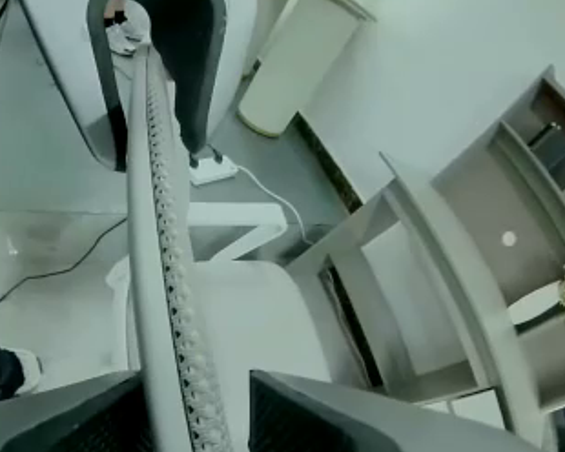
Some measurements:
Question: What's the z-distance of pixel <223, 37> from the camera, in mm? No need to be exact.
Answer: 117 mm.

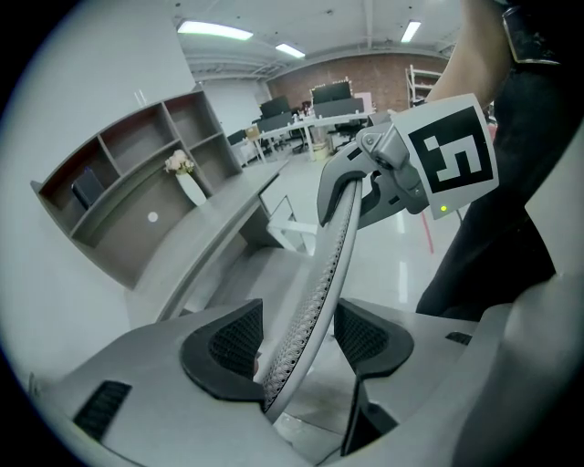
Question: What's the z-distance of pixel <289, 240> from the camera, in mm? No need to be exact.
Answer: 916 mm.

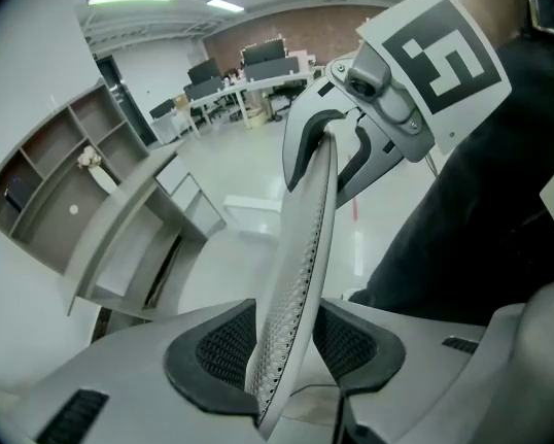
Question: What's the z-distance of pixel <203, 161> from the camera, in mm? No need to be exact.
Answer: 2122 mm.

